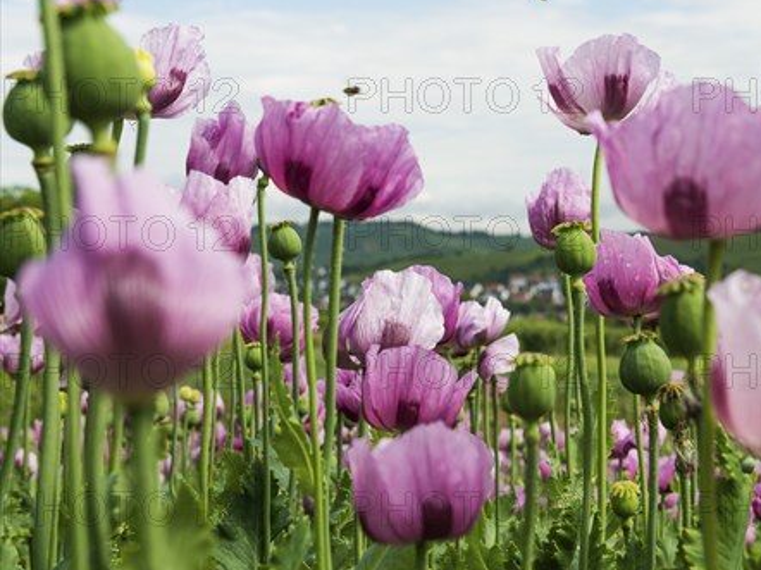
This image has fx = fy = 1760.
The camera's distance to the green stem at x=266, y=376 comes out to 43.6in.
